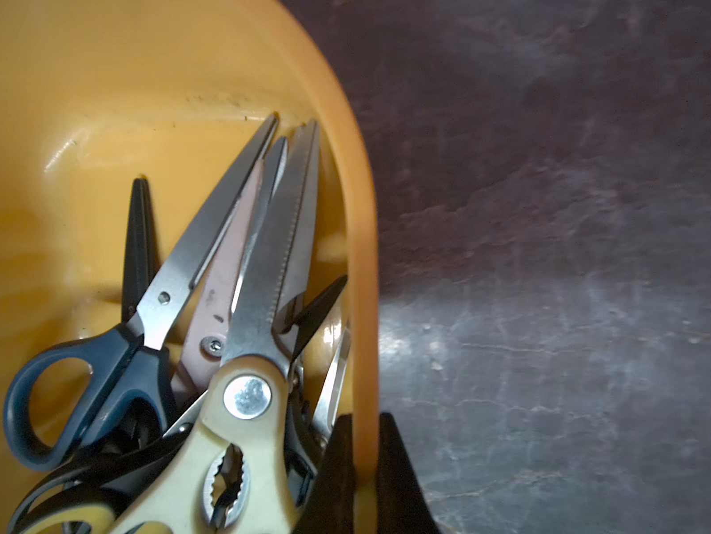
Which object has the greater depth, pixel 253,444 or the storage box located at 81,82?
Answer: The storage box located at 81,82.
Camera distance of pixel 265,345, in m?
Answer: Approximately 0.099 m.
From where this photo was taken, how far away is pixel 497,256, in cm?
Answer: Approximately 14.0 cm.
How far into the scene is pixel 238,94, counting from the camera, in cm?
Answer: Approximately 12.0 cm.
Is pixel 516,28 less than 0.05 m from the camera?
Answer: No.
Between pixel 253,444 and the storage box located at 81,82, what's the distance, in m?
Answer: Approximately 0.145 m.
